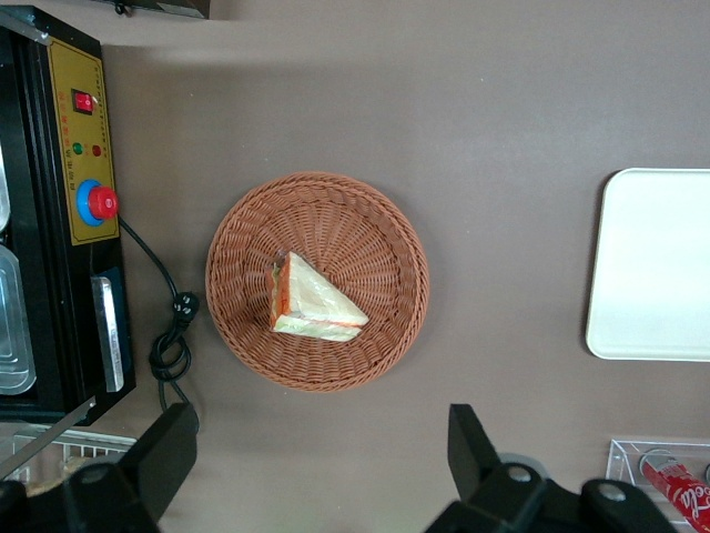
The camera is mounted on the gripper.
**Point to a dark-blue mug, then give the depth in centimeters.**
I don't see a dark-blue mug.

**Where in the image do you see the sandwich, and how far from the camera (in centimeters)?**
column 312, row 299, 52 cm

**How far is the basket located at column 366, row 227 to pixel column 628, row 120? Roughly is fine.**
Pixel column 628, row 120 lies at a distance from the basket located at column 366, row 227 of about 36 cm.

